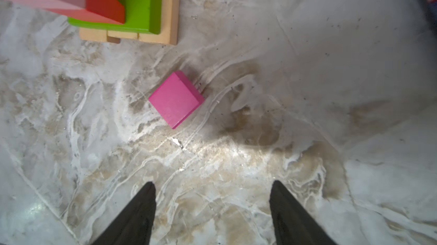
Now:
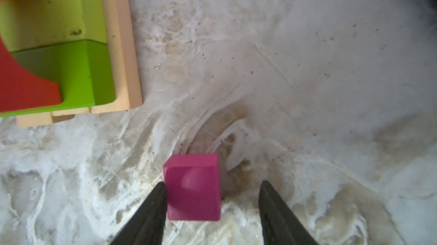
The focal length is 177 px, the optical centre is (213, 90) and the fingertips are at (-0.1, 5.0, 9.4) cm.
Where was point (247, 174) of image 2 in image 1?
[246, 118]
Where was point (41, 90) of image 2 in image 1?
[116, 9]
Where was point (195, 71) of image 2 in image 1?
[223, 27]
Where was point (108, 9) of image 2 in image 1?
out of view
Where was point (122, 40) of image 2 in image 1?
out of view
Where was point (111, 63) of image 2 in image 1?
[162, 3]
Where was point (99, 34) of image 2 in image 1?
out of view
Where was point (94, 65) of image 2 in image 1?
[153, 0]
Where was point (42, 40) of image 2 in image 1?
out of view
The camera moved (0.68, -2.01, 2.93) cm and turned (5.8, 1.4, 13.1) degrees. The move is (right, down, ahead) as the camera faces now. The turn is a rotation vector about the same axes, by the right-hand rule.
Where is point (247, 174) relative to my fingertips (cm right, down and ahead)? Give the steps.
Match in image 1: (246, 118)
Lens distortion: small
Without the rotation = (246, 118) rotated by (-5.8, -1.4, -13.1) degrees = (250, 128)
Parallax in y = 128 - 174 = -46 px
Pixels from centre = 128 - 90 = 38 px
Depth = (focal length * move down - pixels from centre * move ahead) / parallax = (177 * (-2.01) - 38 * 2.93) / (-46) = (-355.77 - 111.34) / (-46) = -467.11 / (-46) = 10.2 cm
Right of the camera ≈ 2.0 cm
Down from the camera ≈ 4.6 cm
Offset = (right, down, depth) - fingertips = (2.0, 4.6, 10.2) - (-0.1, 5.0, 9.4) = (2.1, -0.4, 0.8) cm
Between the fingers? maybe
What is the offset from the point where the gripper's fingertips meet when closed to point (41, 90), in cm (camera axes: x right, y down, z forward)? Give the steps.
Match in image 1: (116, 9)
Lens distortion: small
Without the rotation = (116, 9) rotated by (-5.8, -1.4, -13.1) degrees = (100, 52)
Parallax in x = 100 - 41 = 59 px
Pixels from centre = 100 - 213 = -113 px
Depth = (focal length * move right - pixels from centre * move ahead) / parallax = (177 * 0.68 - (-113) * 2.93) / 59 = (120.36 - (-331.09)) / 59 = 451.45 / 59 = 7.7 cm
Right of the camera = (x - centre x) * depth / focal length = (41 - 213) * 7.7 / 177 = -7.5 cm
Down from the camera = (y - centre y) * depth / focal length = (90 - 90) * 7.7 / 177 = 0.0 cm
Offset = (right, down, depth) - fingertips = (-7.5, 0.0, 7.7) - (-0.1, 5.0, 9.4) = (-7.4, -5.0, -1.7) cm
Between the fingers? no
